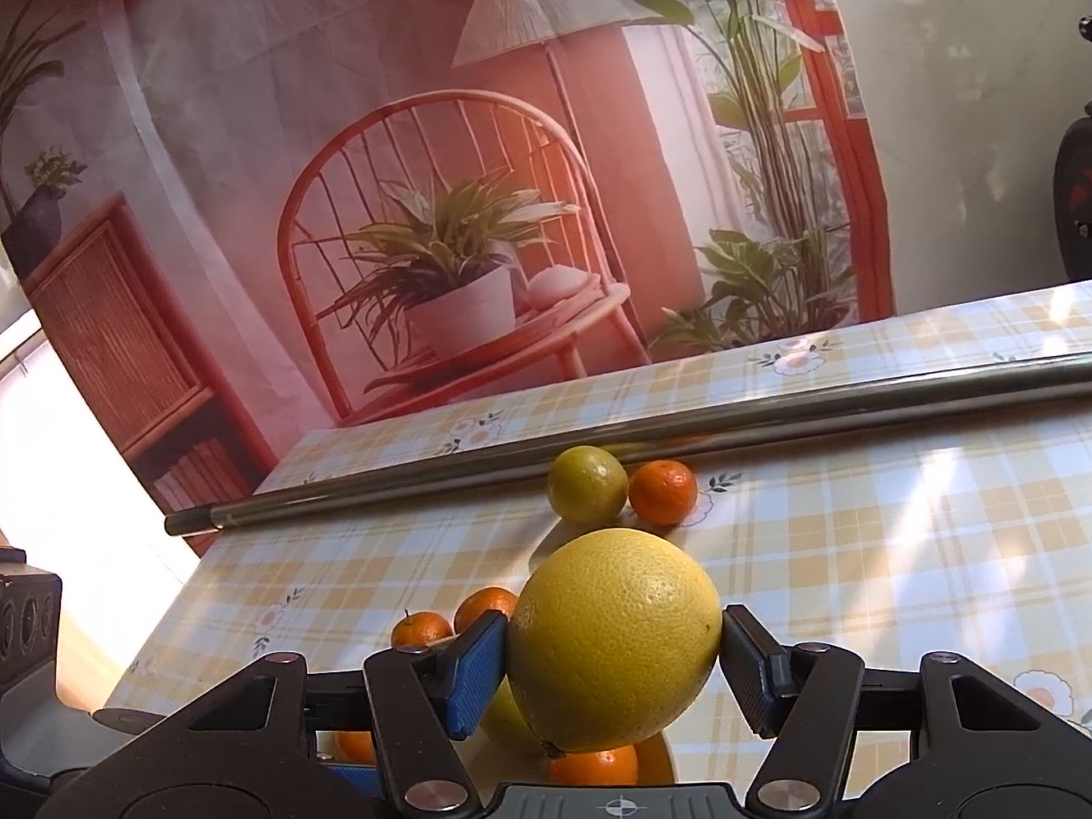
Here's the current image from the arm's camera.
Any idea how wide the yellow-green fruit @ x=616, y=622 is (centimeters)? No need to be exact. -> approx. 4 centimeters
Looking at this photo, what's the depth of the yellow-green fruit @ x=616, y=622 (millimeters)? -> approx. 115 millimeters
